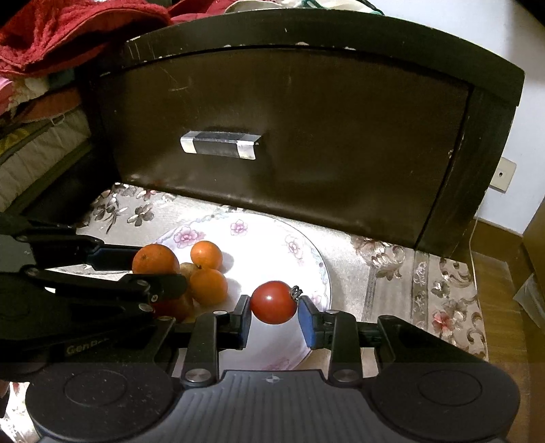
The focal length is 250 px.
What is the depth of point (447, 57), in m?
0.114
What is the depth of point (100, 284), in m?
0.091
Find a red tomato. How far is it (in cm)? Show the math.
Position in the image: (273, 301)
Edge pixels: (267, 323), (280, 281)
Size in the image = sqrt((280 - 267)^2 + (323 - 281)^2) = 44 px
True size: about 2.5 cm
Distance = focal length * true size / size in the image = 250 * 2.5 / 44 = 14.2 cm
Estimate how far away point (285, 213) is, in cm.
28.6
